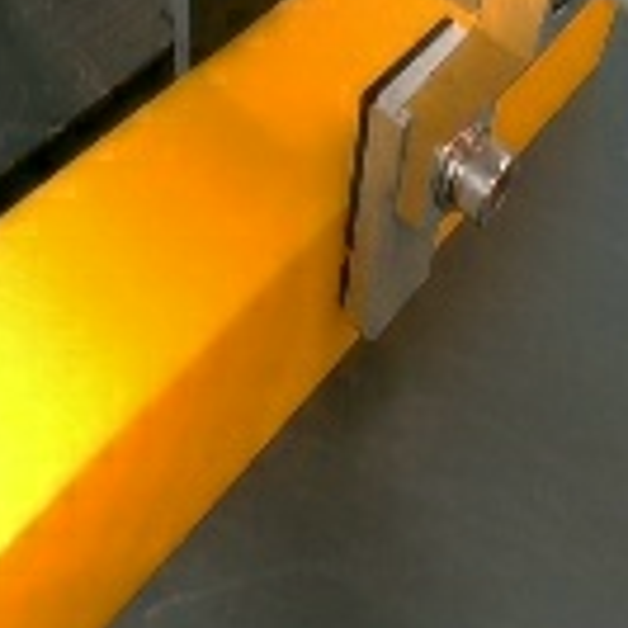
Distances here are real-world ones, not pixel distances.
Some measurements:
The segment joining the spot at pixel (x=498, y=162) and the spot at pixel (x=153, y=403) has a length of 0.06 m.
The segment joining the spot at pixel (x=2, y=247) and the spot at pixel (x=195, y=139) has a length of 0.04 m.
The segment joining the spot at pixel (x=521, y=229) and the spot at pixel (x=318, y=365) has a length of 0.06 m.
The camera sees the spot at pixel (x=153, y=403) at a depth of 0.10 m.
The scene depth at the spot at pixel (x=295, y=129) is 0.13 m.
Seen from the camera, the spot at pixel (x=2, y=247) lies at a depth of 0.11 m.
